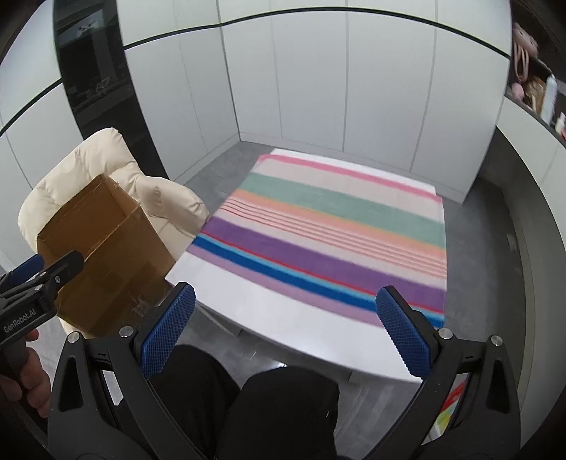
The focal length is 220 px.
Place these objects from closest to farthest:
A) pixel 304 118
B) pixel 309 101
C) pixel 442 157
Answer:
pixel 442 157 → pixel 309 101 → pixel 304 118

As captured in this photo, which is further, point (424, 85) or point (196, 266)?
point (424, 85)

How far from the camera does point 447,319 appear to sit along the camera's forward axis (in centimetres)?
67.3

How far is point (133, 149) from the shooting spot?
0.976 meters

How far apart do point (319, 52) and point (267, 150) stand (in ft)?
2.777

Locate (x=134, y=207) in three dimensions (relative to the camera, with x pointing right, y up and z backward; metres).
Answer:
(-0.293, 0.030, -0.356)

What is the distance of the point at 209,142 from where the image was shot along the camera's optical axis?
1502mm

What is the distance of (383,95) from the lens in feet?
3.189

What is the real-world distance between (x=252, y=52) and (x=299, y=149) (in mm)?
807

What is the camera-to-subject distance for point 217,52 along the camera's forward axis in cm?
115.5

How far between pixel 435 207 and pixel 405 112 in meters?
0.793

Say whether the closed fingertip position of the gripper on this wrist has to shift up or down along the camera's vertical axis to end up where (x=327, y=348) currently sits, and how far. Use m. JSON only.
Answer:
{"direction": "down", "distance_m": 0.168}

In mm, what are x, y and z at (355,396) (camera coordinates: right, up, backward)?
(256, -618, -561)

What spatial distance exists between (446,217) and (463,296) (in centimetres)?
51.9

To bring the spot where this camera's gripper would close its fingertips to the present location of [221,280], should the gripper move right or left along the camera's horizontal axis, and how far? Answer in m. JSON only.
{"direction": "left", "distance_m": 0.124}

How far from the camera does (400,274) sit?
0.382 m

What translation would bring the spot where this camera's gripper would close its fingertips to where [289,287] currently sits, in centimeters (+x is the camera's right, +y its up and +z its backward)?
(0.9, -8.2, -26.1)

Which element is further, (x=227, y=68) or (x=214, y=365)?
(x=227, y=68)

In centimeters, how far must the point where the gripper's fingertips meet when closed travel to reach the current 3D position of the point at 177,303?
6.6

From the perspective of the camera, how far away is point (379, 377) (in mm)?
267

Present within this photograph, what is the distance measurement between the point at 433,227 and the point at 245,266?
0.454 m

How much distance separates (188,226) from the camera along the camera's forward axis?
0.533m

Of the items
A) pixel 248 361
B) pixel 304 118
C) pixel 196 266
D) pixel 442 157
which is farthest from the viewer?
pixel 304 118

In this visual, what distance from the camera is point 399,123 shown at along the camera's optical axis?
1.033 meters

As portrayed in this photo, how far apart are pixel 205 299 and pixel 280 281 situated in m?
0.149

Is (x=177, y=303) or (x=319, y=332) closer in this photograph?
(x=177, y=303)

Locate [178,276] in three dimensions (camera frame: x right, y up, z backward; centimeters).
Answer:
(-22.3, -11.5, -41.6)
